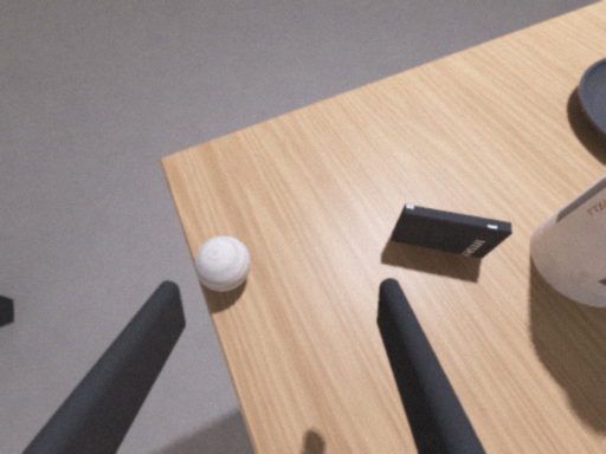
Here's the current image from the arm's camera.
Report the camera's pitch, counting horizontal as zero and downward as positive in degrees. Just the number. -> 61
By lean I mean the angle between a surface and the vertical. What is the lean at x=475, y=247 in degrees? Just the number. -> 0
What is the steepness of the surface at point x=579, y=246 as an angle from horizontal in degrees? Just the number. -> 90
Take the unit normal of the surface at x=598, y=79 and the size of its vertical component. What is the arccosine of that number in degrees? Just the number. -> 30
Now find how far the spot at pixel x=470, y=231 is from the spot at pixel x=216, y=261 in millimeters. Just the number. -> 137
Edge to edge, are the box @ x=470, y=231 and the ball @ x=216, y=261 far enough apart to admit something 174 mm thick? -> no
